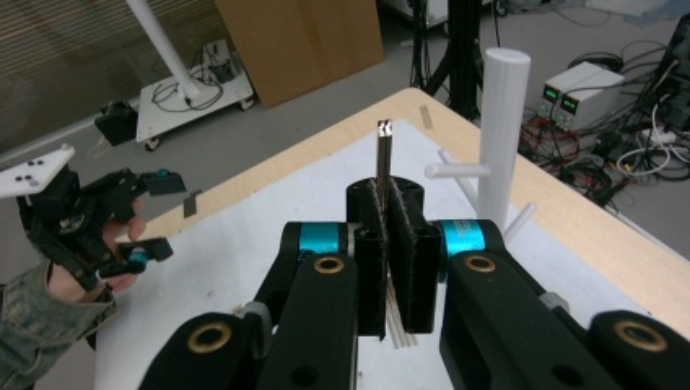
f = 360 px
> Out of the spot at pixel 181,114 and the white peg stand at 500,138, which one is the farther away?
My answer is the spot at pixel 181,114.
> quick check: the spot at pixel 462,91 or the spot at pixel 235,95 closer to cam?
Should be the spot at pixel 462,91.
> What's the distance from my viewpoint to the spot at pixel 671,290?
It's roughly 0.33 m from the lens.
